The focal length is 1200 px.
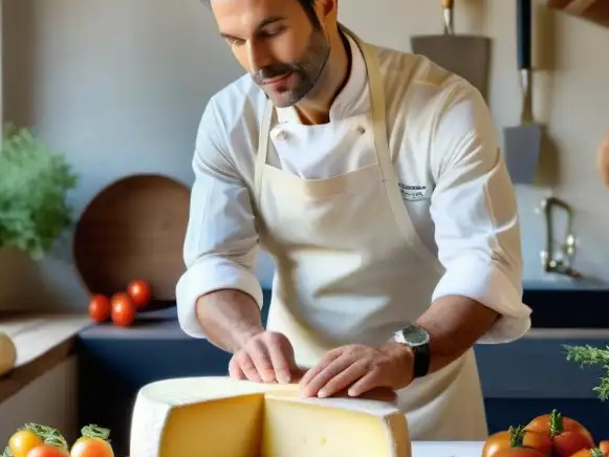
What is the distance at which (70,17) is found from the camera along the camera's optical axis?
136 inches

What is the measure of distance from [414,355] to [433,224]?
17.3 inches

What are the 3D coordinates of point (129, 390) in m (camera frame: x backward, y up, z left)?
(-3.03, -0.41, 0.44)

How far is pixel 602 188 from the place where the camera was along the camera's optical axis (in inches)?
134

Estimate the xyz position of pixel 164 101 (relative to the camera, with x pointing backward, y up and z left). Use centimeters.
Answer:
(-346, 37, 40)

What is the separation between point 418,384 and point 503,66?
1514 mm

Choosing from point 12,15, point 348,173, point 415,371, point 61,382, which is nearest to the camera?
point 415,371

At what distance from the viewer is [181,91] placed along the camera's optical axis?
11.3 ft

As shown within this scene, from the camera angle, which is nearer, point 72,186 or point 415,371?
point 415,371

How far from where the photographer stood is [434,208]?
1986mm

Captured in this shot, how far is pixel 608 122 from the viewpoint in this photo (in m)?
3.39

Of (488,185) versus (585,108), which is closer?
(488,185)

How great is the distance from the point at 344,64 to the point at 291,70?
9.1 inches

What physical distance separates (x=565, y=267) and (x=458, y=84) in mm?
1479

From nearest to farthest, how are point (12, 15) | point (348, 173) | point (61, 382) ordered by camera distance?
1. point (348, 173)
2. point (61, 382)
3. point (12, 15)

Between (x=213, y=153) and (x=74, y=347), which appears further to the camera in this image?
(x=74, y=347)

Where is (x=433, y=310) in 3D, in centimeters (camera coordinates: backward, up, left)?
(-183, -13, -20)

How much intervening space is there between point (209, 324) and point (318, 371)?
0.41 m

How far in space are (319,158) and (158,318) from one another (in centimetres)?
131

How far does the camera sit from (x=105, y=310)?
10.6 feet

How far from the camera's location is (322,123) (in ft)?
6.84

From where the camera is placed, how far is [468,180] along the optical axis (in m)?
1.94

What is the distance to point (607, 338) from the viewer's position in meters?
2.69
